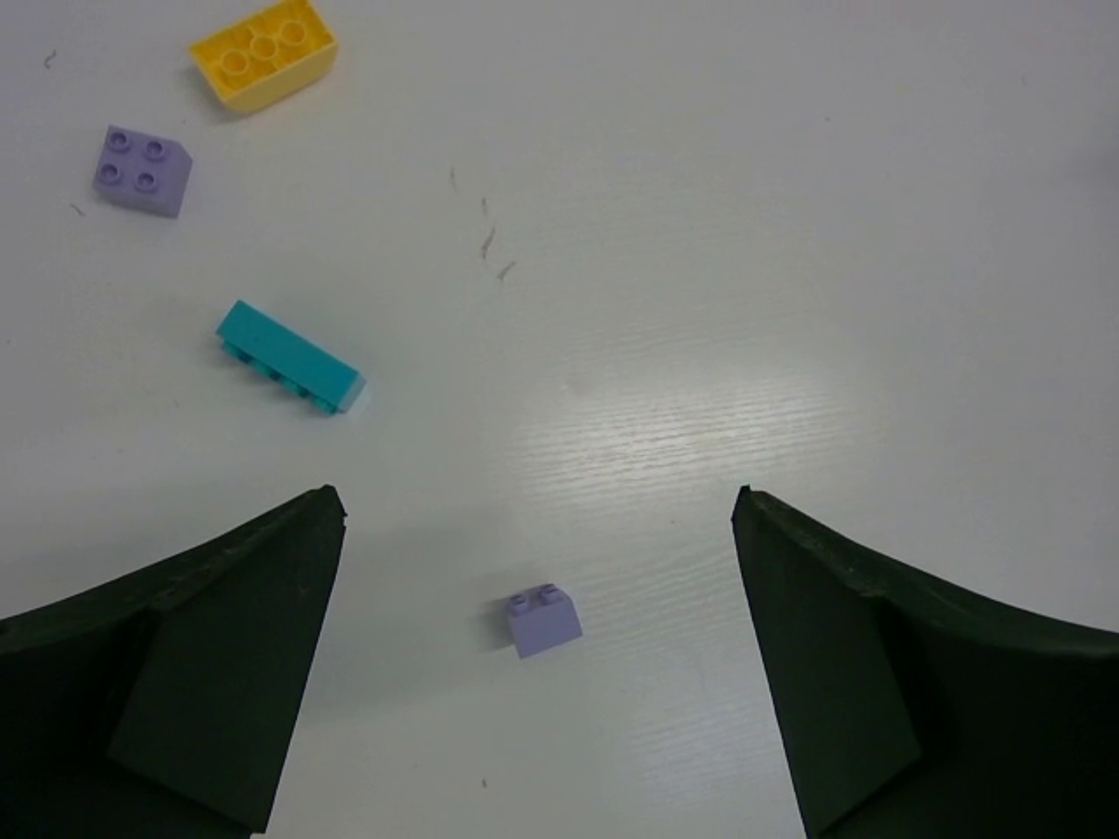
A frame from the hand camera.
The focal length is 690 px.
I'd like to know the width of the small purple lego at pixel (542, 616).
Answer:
1.2 inches
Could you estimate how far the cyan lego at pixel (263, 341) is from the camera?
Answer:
12.2 inches
